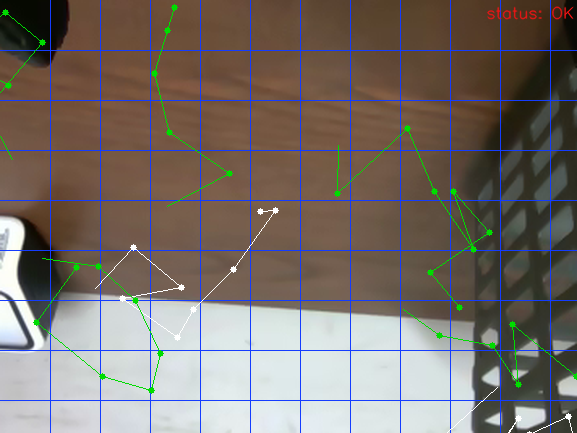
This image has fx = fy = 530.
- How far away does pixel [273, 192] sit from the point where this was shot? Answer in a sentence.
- The camera sees pixel [273, 192] at a depth of 0.419 meters.
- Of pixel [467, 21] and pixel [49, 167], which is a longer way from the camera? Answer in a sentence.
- As for pixel [467, 21] and pixel [49, 167], the farther away is pixel [49, 167].
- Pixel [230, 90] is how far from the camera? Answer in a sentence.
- Looking through the camera, pixel [230, 90] is about 0.332 meters away.
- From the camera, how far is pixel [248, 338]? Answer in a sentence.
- The camera sees pixel [248, 338] at a depth of 0.578 meters.
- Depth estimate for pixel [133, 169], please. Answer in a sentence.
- Along the camera's viewing axis, pixel [133, 169] is 0.406 meters out.
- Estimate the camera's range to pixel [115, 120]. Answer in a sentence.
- Pixel [115, 120] sits 0.363 meters from the camera.
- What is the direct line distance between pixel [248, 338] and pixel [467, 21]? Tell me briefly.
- Straight-line distance, pixel [248, 338] to pixel [467, 21]: 0.407 meters.
